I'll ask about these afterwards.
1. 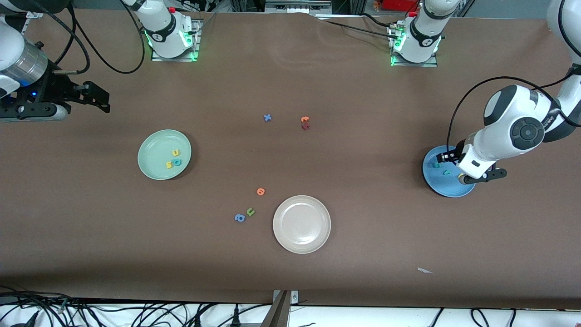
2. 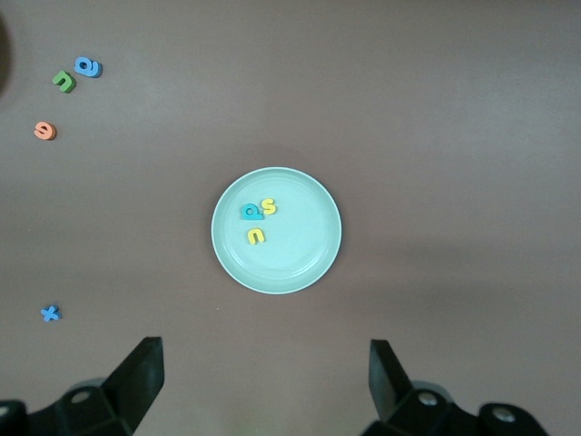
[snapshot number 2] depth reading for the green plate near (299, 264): 566 mm
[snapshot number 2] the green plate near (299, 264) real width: 200 mm
